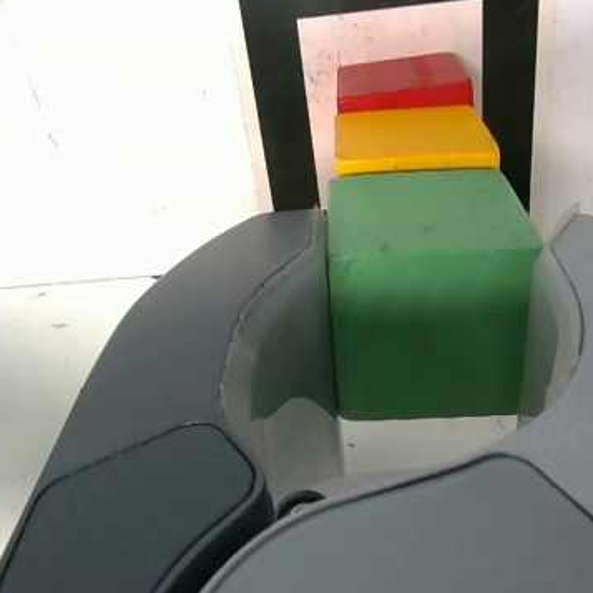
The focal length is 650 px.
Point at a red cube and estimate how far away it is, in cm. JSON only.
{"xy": [427, 80], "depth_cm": 19.4}
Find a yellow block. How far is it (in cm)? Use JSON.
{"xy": [432, 138], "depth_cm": 16.3}
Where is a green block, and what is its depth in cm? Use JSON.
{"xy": [460, 324], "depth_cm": 11.4}
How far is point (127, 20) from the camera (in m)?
0.216
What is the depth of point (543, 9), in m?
0.212
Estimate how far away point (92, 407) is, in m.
0.080
